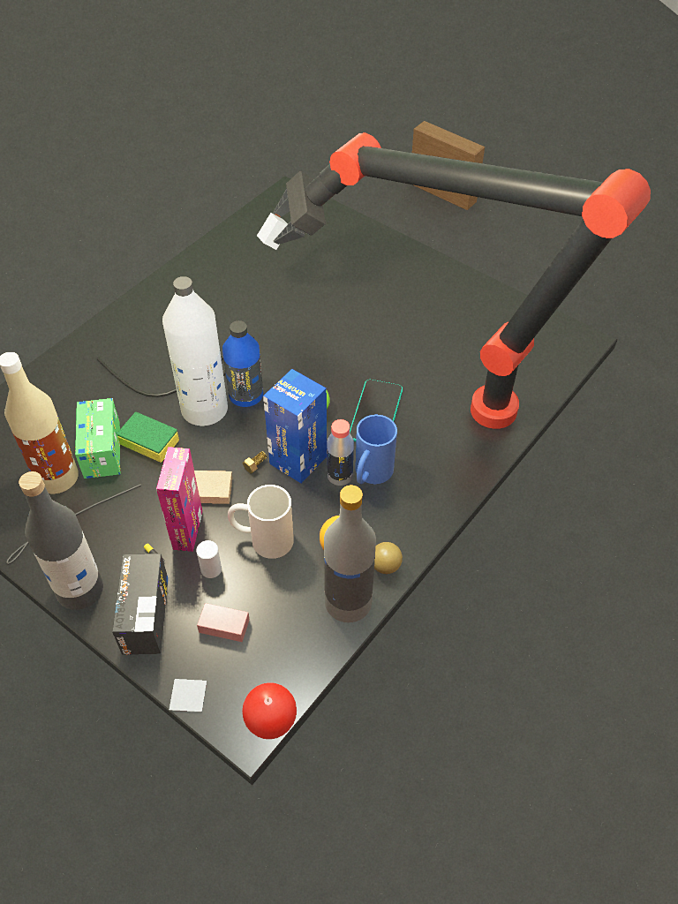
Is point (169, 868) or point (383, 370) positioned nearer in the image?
point (383, 370)

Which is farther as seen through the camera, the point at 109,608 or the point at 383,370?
the point at 383,370

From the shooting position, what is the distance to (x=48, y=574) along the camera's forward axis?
53.65 inches

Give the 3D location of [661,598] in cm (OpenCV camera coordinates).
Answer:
(82.7, 37.5, 231.2)

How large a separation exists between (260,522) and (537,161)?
2.536m

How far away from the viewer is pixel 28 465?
153.1cm

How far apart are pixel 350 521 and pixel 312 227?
688 mm

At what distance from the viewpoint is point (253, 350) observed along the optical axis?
1.613 metres

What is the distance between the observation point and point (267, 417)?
1.514 metres

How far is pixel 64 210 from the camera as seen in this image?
128.51 inches

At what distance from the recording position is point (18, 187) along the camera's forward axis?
334.5 centimetres

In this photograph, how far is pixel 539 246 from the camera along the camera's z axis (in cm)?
315.4

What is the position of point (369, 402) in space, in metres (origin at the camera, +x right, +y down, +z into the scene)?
(0.058, -0.094, 1.703)

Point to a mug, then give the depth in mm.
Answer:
[372, 455], 1534 mm

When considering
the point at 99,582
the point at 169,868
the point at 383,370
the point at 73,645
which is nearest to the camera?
the point at 99,582

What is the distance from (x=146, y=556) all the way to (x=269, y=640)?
0.233 meters

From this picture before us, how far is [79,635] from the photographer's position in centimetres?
141.6

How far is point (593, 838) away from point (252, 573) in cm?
105.3
